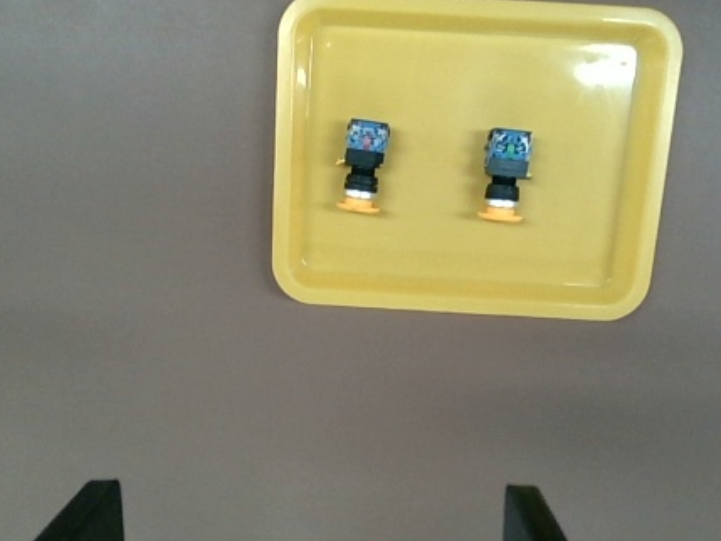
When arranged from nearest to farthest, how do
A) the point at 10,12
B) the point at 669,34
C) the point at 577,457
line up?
the point at 669,34, the point at 10,12, the point at 577,457

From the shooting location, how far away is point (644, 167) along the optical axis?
55.2 centimetres

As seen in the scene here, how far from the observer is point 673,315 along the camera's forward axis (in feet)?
1.960

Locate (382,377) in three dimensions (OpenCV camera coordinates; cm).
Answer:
(2.1, 10.1, 61.8)

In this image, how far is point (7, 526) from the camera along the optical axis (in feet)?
2.178

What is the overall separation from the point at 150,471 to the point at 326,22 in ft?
1.504

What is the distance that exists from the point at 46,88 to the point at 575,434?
0.584m

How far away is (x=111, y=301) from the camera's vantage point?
612 mm

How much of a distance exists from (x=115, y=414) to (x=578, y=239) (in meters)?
0.471

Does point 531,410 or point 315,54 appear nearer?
point 315,54

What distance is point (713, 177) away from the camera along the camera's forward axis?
22.48 inches

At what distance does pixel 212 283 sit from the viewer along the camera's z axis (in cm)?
60.5

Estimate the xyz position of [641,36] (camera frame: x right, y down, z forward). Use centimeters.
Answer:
(23.4, -19.6, 53.7)

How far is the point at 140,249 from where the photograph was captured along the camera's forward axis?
1.973 ft

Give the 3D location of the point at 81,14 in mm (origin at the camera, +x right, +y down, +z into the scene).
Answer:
(-243, -223, 560)

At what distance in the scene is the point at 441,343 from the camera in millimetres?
610

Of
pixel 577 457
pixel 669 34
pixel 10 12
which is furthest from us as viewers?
pixel 577 457

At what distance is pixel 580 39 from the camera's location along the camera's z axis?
1.806 feet

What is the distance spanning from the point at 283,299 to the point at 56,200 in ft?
0.744

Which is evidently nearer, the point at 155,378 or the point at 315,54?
the point at 315,54

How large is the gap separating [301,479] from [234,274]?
214 millimetres

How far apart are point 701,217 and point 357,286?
0.315 meters

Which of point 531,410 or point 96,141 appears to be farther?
point 531,410
